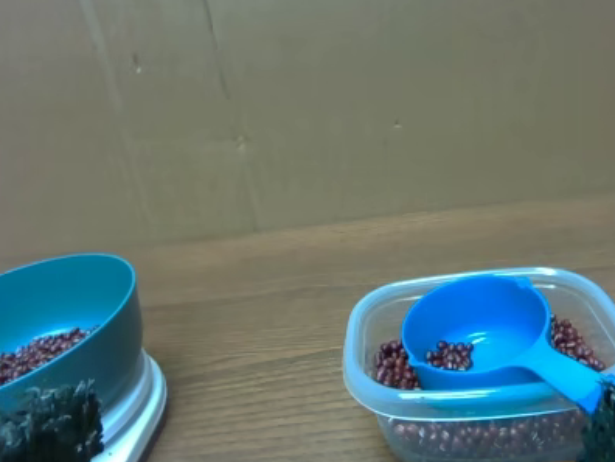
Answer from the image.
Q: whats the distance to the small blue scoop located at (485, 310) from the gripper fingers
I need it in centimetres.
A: 26.0 cm
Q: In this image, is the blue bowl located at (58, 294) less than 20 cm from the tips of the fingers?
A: no
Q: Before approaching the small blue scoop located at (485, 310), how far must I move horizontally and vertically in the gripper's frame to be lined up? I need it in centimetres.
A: right: 9.0 cm, then down: 11.9 cm
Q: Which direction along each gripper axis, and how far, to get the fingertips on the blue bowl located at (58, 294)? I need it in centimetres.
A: left: 23.5 cm, then down: 14.5 cm, then forward: 27.1 cm
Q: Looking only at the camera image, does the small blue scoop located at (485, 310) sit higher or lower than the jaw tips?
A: higher
